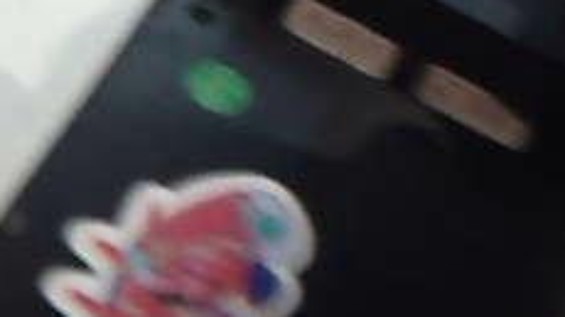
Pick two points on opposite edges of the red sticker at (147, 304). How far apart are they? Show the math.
True size ~ 3.5 cm
Edges: (52, 304), (298, 304)
Apparent size = 298 - 52 = 246 px
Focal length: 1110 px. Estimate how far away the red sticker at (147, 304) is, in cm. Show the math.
Depth = focal length * true size / apparent size = 1110 * 3.5 / 246 = 15.8 cm
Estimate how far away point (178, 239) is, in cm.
15.8
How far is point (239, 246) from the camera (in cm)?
16.0
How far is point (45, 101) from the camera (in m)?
0.198
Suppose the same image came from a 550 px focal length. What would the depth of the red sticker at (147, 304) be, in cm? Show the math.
Depth = focal length * true size / apparent size = 550 * 3.5 / 246 = 7.8 cm
